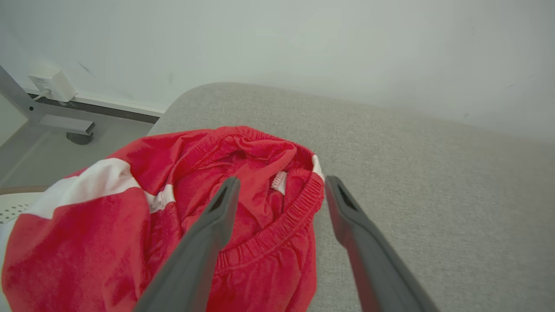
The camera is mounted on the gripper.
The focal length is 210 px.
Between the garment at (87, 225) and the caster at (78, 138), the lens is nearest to the garment.
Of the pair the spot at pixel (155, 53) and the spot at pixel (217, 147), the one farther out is the spot at pixel (155, 53).
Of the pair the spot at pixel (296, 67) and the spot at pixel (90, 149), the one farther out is the spot at pixel (90, 149).
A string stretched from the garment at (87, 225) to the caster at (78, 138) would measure 66cm.
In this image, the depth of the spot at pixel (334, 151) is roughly 24cm.
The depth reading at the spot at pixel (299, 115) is 28cm.
